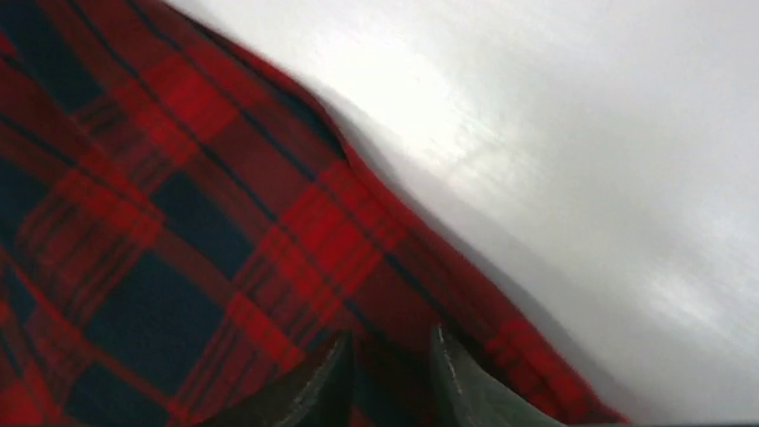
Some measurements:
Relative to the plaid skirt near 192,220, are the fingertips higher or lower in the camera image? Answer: Lower.
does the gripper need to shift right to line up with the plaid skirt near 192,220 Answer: No.
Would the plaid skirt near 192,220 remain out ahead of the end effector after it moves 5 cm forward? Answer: Yes.
